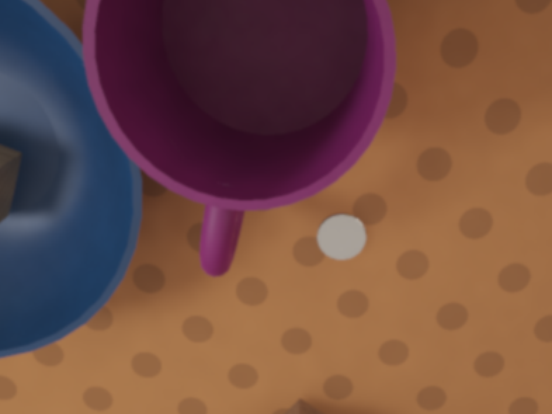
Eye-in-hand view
[INFO] estimated depth of the spot at (452, 51): 0.253 metres
[INFO] estimated depth of the mug at (239, 55): 0.255 metres
[INFO] estimated depth of the coin at (342, 236): 0.278 metres
